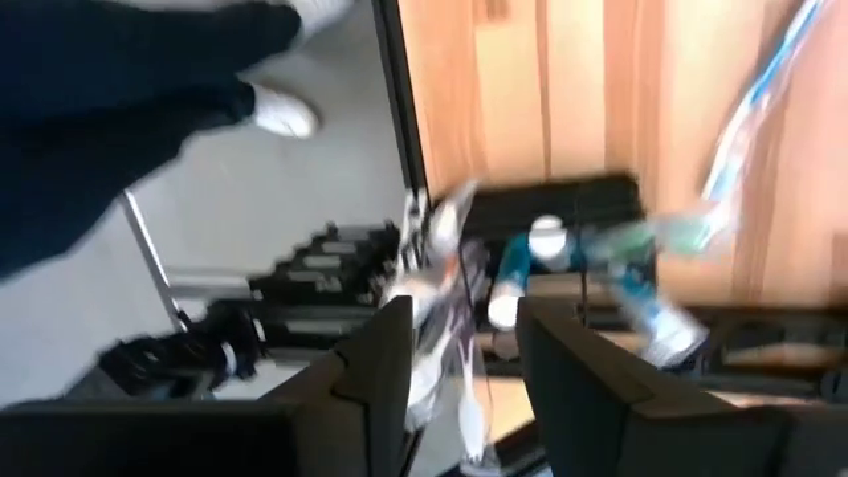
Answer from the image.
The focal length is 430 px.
Question: left or right of the jaws: the toothbrushing station seen at (x=603, y=199)
Answer: right

Question: How deep is the toothbrushing station seen at (x=603, y=199) relative to the fingertips, in the gripper's pointing direction? Round it. Spell it out.
Answer: twenty-one centimetres

